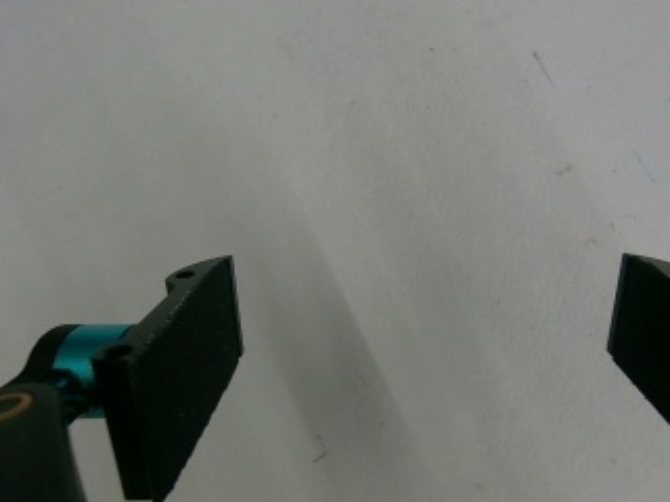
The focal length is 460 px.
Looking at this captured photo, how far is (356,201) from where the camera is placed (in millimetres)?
157

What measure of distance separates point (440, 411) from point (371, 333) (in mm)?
35

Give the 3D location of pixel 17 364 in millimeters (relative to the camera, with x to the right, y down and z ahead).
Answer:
(-100, 36, 152)

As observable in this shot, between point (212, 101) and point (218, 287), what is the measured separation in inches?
3.61

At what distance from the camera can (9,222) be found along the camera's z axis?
0.519 ft

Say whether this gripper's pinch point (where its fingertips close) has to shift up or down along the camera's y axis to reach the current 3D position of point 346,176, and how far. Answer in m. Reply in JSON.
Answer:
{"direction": "up", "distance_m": 0.034}

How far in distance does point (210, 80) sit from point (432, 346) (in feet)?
0.40

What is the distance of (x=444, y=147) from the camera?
159mm

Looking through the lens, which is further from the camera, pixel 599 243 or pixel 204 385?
pixel 599 243

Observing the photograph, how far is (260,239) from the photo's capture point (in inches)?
6.16

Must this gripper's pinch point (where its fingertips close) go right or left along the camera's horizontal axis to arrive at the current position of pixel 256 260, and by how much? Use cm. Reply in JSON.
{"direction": "left", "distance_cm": 4.5}

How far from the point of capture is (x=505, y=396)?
0.489 feet

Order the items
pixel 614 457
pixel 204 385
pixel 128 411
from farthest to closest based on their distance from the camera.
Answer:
pixel 614 457, pixel 204 385, pixel 128 411

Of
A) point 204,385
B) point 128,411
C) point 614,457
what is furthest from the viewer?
point 614,457

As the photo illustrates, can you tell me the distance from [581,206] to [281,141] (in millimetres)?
109

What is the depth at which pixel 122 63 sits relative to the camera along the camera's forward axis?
6.50 inches

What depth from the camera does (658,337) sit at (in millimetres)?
81

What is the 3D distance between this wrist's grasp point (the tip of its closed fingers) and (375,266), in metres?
0.04

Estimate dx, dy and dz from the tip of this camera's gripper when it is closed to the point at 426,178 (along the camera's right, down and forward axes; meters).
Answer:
(0.013, -0.034, 0.047)

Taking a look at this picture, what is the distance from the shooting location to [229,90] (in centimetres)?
16.3

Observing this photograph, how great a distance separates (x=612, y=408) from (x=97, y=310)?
0.18 meters

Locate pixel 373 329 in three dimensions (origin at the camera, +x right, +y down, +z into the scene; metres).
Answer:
(0.013, 0.026, 0.152)

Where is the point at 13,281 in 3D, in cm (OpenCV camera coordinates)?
(-10.3, 1.0, 15.6)

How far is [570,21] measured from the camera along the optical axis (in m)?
0.16

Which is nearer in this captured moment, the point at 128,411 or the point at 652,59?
the point at 128,411

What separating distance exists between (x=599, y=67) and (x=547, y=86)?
0.02m
